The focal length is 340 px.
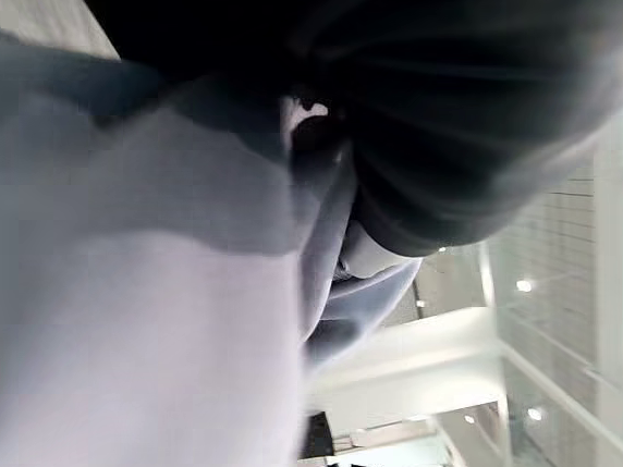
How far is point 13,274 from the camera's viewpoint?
0.061 m

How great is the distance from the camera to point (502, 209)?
0.082 metres

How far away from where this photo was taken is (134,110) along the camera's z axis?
83 millimetres

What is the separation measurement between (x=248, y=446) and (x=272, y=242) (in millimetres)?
49

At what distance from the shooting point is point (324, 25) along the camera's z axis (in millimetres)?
63

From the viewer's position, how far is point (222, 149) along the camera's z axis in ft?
0.260

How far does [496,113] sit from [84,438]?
0.095 metres

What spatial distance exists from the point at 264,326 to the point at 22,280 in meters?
0.046

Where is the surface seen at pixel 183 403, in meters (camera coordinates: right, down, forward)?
(-0.025, 0.033, 0.063)

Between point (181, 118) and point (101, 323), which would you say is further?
point (181, 118)

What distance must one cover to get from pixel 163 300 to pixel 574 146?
8.5 cm

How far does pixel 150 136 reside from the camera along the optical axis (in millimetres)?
81

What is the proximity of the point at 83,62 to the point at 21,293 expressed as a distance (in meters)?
0.053

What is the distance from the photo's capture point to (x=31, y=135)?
71 mm

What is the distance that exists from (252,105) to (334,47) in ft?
0.084

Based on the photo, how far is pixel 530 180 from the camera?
0.075 m

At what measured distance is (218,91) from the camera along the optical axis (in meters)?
0.083

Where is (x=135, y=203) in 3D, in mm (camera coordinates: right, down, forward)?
(-39, -7, 76)

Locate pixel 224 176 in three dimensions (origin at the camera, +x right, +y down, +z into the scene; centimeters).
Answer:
(-2.0, -1.3, 7.7)
